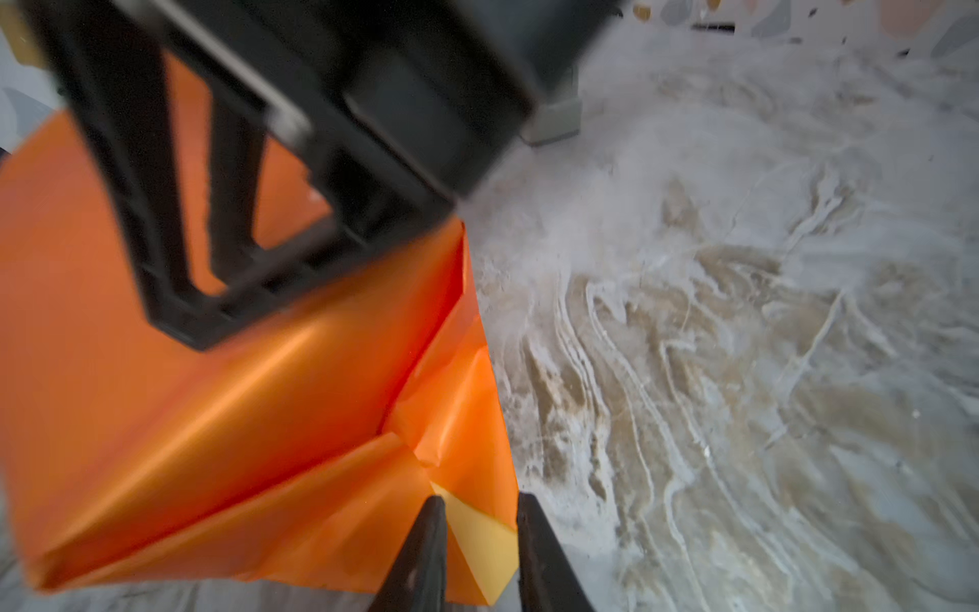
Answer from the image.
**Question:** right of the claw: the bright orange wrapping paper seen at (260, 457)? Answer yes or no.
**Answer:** no

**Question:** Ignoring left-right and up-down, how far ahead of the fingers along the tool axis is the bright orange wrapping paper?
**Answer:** 8 millimeters

